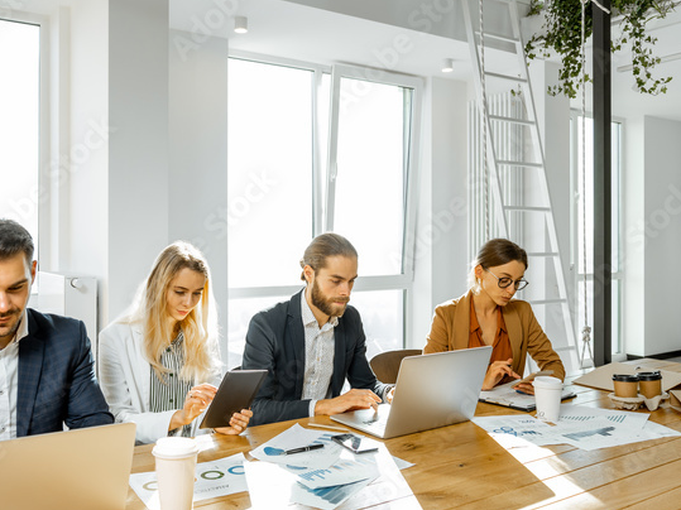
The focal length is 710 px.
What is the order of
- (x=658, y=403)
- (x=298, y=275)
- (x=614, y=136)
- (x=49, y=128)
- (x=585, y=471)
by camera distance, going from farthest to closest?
(x=614, y=136) > (x=298, y=275) > (x=49, y=128) > (x=658, y=403) > (x=585, y=471)

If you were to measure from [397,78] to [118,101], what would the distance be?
276cm

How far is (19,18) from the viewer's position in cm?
402

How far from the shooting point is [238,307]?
5071mm

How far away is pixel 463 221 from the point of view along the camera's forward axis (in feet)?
19.9

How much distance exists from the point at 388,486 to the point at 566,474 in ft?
1.46

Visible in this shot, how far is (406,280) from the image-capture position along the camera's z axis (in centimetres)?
592

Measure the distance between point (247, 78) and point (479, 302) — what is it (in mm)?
2691

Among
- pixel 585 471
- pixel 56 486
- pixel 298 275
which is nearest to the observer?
pixel 56 486

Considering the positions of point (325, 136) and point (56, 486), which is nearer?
point (56, 486)

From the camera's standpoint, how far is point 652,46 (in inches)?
193

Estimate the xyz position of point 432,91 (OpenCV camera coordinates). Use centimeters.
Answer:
(76, -136, 587)

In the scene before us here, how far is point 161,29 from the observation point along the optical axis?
11.7 ft

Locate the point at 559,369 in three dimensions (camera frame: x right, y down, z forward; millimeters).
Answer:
(925, 484, 3050)

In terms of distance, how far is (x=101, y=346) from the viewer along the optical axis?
7.91ft

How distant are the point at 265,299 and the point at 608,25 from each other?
2992 mm

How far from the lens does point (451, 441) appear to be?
1946 mm

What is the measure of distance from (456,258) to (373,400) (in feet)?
13.5

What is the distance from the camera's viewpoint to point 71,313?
352cm

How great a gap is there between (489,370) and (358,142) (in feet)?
10.5

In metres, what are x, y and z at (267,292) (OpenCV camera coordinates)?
(-0.53, 0.27, 5.08)

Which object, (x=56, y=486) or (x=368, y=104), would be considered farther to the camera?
(x=368, y=104)

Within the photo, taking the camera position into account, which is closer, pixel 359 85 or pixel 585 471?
pixel 585 471
